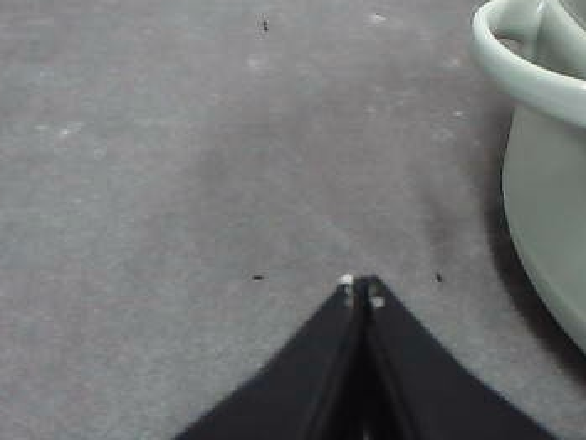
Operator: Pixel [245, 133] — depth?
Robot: 39.4 centimeters
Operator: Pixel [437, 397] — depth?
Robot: 9.0 centimeters
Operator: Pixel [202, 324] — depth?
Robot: 29.0 centimeters
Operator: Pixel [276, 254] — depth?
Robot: 32.0 centimeters
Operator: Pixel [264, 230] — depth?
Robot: 33.2 centimeters
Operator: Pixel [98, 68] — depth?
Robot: 45.5 centimeters
